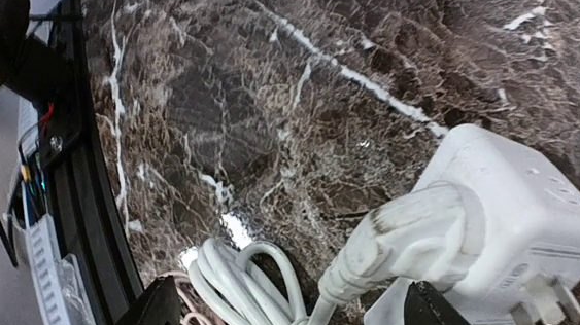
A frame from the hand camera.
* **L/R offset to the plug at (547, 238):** Right by 6.6 centimetres
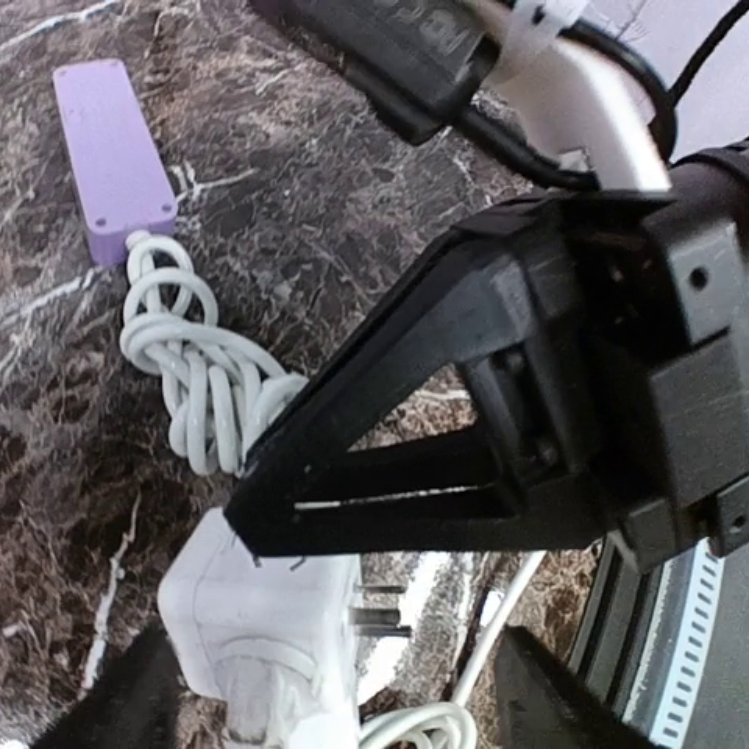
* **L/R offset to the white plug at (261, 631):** Left by 2.6 centimetres
